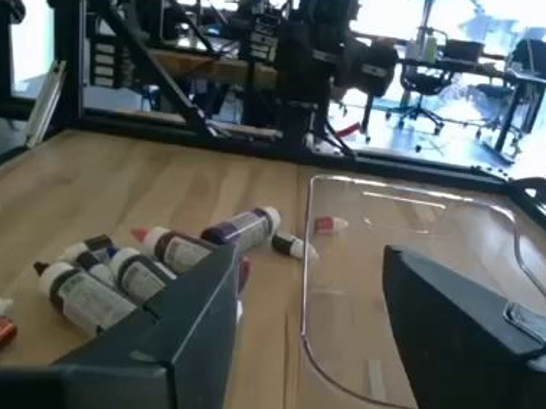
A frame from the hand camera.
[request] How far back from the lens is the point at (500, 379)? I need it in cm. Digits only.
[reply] 6.1
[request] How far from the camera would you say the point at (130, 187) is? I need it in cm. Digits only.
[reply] 57.5
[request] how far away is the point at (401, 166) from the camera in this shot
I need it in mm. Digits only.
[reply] 786
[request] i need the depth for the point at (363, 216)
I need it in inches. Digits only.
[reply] 23.7
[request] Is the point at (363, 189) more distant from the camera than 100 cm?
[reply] nope
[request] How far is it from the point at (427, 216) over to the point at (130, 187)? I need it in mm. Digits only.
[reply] 389
